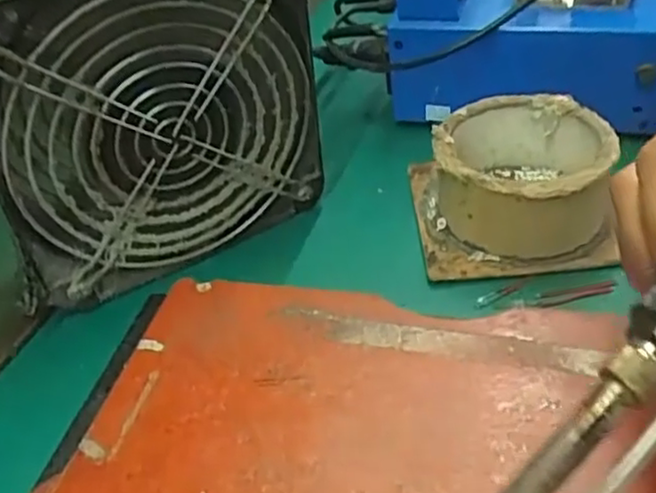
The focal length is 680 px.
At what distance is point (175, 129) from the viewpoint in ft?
0.997

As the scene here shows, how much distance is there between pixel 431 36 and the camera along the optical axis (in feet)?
1.255

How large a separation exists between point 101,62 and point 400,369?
16.9 cm

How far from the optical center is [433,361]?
244mm

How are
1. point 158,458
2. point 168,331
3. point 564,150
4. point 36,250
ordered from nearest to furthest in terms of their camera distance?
point 158,458 < point 168,331 < point 36,250 < point 564,150

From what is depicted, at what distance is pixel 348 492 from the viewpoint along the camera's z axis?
211mm

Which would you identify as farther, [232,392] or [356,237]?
[356,237]

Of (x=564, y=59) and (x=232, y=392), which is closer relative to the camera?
(x=232, y=392)

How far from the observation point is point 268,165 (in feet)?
1.121

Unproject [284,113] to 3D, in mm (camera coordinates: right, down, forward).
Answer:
(-21, -65, 329)

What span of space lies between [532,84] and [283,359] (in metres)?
0.242

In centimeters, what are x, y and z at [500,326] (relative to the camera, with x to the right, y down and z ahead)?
(6.4, 3.0, 25.2)

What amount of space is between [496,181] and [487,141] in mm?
76

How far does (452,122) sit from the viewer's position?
0.350 metres

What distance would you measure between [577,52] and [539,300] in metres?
0.154

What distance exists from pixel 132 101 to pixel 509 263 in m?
0.187

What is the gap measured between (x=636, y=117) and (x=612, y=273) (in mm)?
119

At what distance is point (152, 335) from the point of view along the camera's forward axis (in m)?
0.272

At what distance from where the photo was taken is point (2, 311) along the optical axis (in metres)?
0.338

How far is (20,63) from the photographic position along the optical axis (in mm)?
253

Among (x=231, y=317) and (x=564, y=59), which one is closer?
(x=231, y=317)

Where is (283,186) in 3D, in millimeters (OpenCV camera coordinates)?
(-23, -31, 355)

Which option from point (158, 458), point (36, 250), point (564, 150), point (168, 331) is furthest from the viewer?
point (564, 150)
